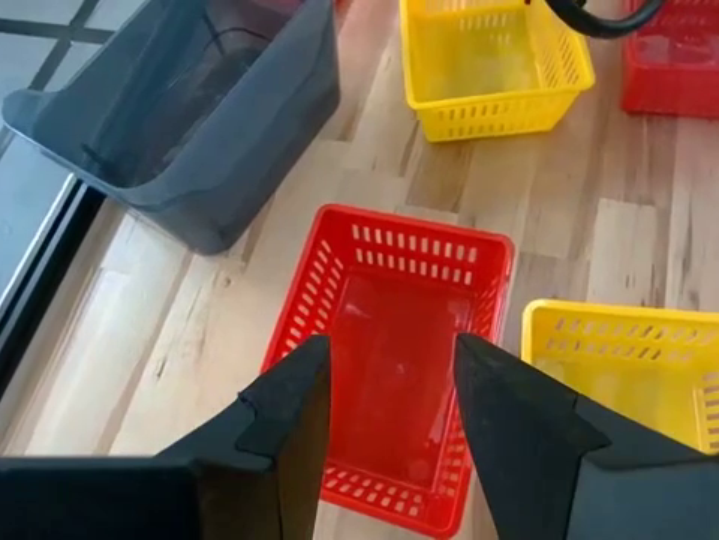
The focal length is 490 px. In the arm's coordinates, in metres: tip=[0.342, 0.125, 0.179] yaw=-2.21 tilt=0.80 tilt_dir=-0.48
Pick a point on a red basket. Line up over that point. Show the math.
Red basket: at (399, 285)
Spot straight below the gripper: (427, 444)
Error right in the picture ≈ -0.012 m
Error up in the picture ≈ 0.100 m
Picture right, in the arm's axes = (cos(yaw), sin(yaw)) = (cos(-2.21), sin(-2.21)) = (-0.597, -0.803)
Picture up, in the arm's axes = (-sin(yaw), cos(yaw)) = (0.803, -0.597)
Move = error right × picture right + error up × picture up = -0.012 × (-0.597, -0.803) + 0.100 × (0.803, -0.597) = (0.087, -0.050) m
New position = tip + move = (0.342, 0.125) + (0.087, -0.050) = (0.429, 0.075) m
Distance to move = √(0.087² + (-0.050)²) = 0.100 m
Lined up to begin with (within 0.02 m)? 0.100 ≥ 0.02, so no
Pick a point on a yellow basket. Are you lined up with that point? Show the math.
Yellow basket: at (682, 368)
Spot straight below the gripper: (427, 444)
Error right in the picture ≈ 0.144 m
Error up in the picture ≈ 0.037 m
Picture right, in the arm's axes = (cos(yaw), sin(yaw)) = (cos(-2.21), sin(-2.21)) = (-0.597, -0.803)
Picture up, in the arm's axes = (-sin(yaw), cos(yaw)) = (0.803, -0.597)
Move = error right × picture right + error up × picture up = 0.144 × (-0.597, -0.803) + 0.037 × (0.803, -0.597) = (-0.056, -0.138) m
New position = tip + move = (0.342, 0.125) + (-0.056, -0.138) = (0.286, -0.013) m
Distance to move = √((-0.056)² + (-0.138)²) = 0.149 m
Lined up (within 0.02 m)? 0.149 ≥ 0.02, so no
